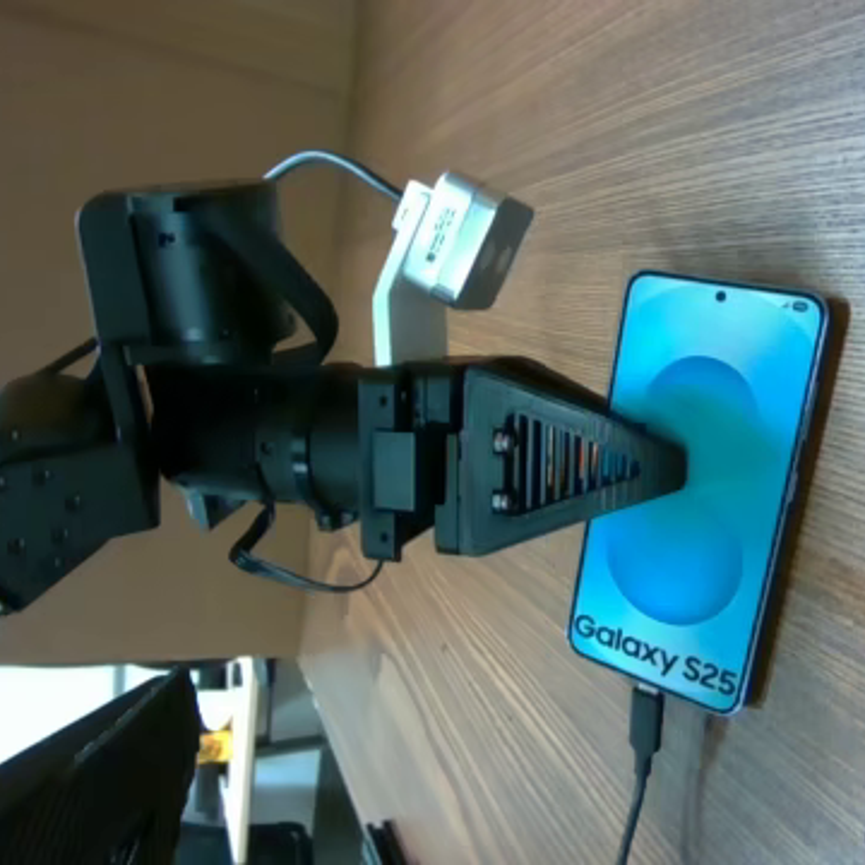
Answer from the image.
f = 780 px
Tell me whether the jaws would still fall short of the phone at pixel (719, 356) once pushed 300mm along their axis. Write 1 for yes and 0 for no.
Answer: 0
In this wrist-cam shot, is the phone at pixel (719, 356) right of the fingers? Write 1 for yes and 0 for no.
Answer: 1
